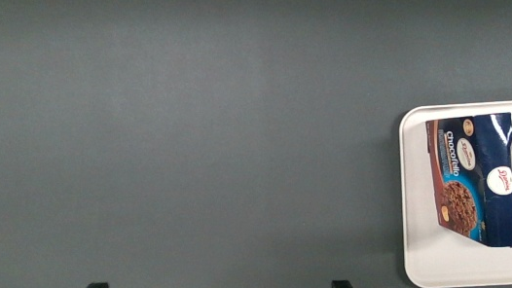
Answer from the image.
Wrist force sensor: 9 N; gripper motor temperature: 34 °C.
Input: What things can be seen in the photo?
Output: A dark blue and brown package lies in a white tray on a dark grey surface, with two small black tips at the bottom edge.
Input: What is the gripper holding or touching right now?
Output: Nothing.
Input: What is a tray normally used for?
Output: A tray is normally used for holding or carrying things.
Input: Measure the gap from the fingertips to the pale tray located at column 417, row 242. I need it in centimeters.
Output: Approx. 41.0cm.
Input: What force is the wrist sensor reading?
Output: The wrist force sensor is reading 9 N.
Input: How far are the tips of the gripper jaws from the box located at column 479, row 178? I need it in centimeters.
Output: Approx. 29.4cm.
